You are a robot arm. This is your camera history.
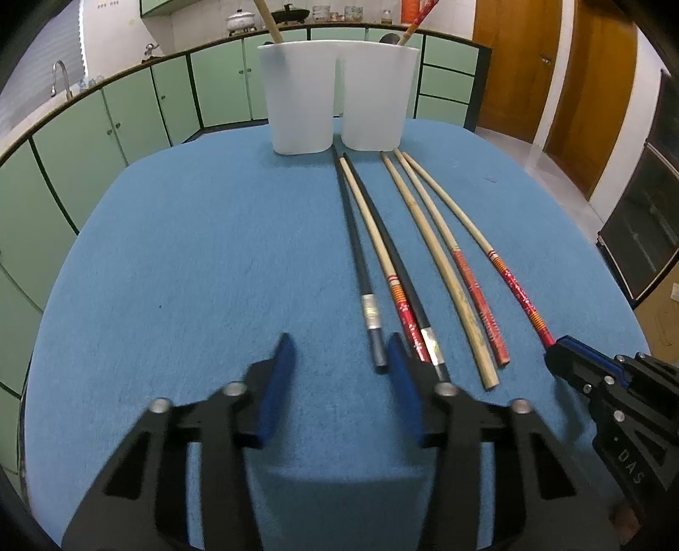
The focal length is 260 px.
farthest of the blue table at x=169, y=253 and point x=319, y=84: point x=319, y=84
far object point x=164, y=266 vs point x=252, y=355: point x=164, y=266
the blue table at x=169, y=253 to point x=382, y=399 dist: 17.0 cm
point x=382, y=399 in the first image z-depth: 10.7 cm
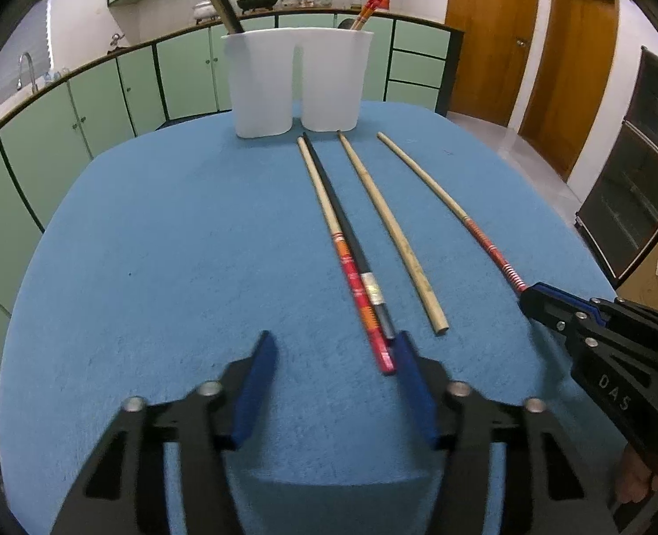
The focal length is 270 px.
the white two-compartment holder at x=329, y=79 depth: 22.4 cm
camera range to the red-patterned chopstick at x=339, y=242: 15.8 cm
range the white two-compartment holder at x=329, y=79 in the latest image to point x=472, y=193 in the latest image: 17.8 cm
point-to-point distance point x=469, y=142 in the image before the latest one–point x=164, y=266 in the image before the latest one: 38.3 cm
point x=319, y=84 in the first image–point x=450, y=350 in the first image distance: 23.3 cm
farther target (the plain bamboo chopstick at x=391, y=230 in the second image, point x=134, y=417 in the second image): the plain bamboo chopstick at x=391, y=230 in the second image
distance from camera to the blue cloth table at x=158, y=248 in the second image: 15.9 cm
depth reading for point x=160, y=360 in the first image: 11.2 cm
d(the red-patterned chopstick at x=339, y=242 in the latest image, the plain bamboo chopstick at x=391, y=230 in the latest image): 3.6 cm
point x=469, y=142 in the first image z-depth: 29.8 cm
